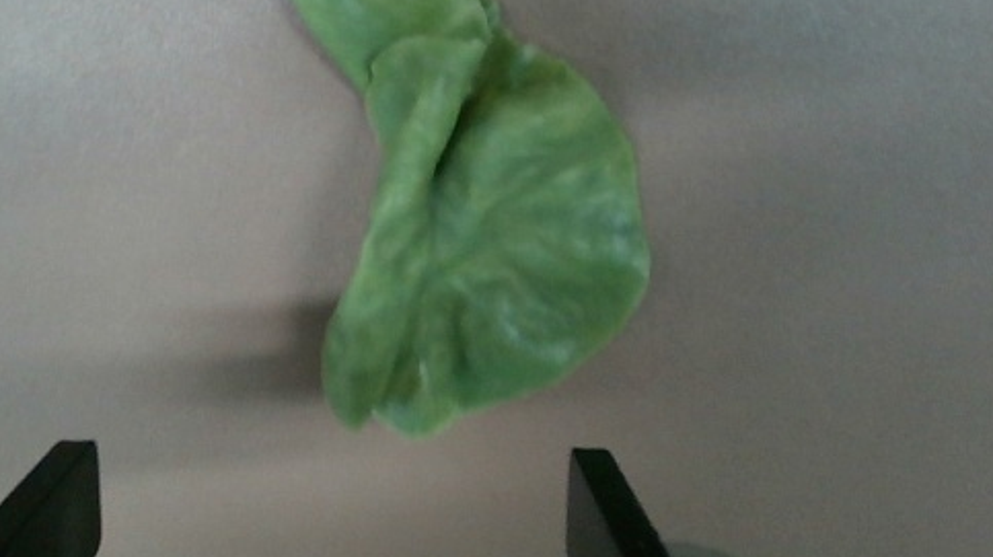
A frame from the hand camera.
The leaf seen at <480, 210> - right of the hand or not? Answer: yes
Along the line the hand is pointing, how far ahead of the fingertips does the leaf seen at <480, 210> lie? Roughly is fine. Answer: 5 centimetres
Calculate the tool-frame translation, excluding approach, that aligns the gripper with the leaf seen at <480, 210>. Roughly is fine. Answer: 4 centimetres to the right, 5 centimetres up
